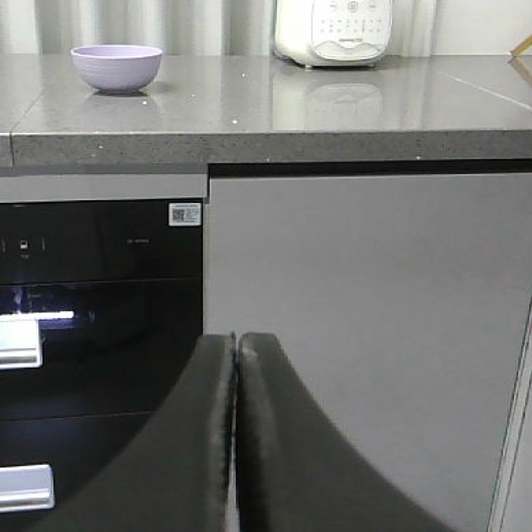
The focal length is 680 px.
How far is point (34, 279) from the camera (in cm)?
86.2
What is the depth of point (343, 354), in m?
0.958
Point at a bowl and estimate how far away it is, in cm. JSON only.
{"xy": [110, 67], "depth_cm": 95.6}
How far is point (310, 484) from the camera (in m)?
0.073
